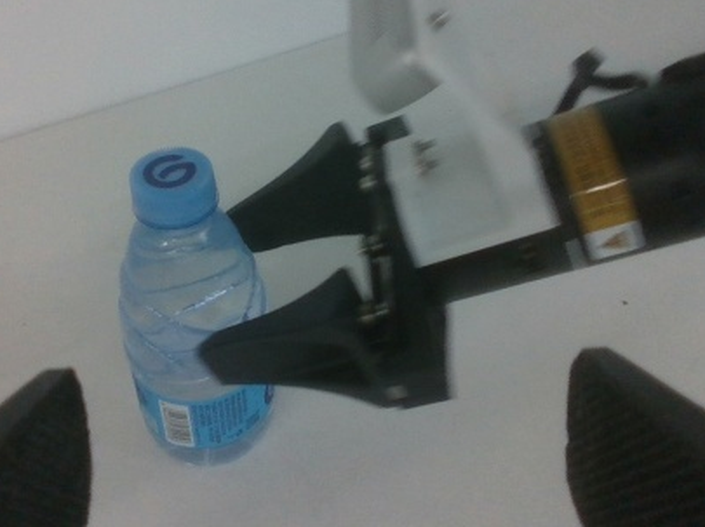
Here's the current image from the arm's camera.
The axial distance from the jaws to the blue cap is 17.8 centimeters.
The left-right offset of the bottle with respect to the end effector is 5.0 centimeters to the left.
In this image, the blue cap sits on the gripper's left.
In camera coordinates, the bottle has a depth of 30.8 centimeters.
